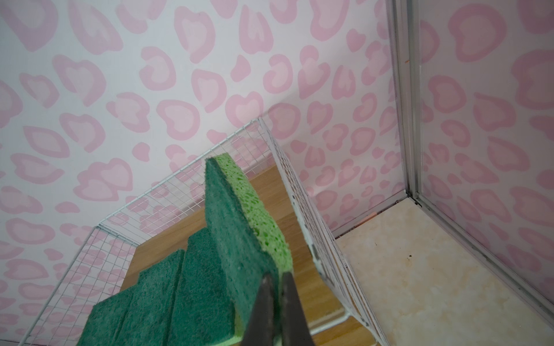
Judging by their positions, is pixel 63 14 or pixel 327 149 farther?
pixel 327 149

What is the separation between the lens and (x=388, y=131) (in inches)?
18.65

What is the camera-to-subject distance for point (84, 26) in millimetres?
262

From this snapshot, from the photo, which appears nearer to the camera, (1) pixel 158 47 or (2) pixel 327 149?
(1) pixel 158 47

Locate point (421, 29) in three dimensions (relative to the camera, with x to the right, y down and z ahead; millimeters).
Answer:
(244, -227, 324)

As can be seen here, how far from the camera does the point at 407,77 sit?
376mm

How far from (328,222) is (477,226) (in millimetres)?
347

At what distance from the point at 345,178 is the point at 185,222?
0.40 meters

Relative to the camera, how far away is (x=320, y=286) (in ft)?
0.50

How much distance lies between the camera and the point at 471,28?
0.26 metres

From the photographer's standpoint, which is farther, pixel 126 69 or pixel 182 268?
pixel 126 69

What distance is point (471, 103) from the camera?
316mm

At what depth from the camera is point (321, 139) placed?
44.0 cm

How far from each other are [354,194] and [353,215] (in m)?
0.09

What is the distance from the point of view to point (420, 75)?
1.226 feet

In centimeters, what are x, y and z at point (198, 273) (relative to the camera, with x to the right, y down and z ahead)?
(-7.9, 9.4, 19.7)

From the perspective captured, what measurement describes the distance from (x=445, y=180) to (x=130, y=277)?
0.67 meters

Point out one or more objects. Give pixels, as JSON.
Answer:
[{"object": "green sponge", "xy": [237, 228]}]
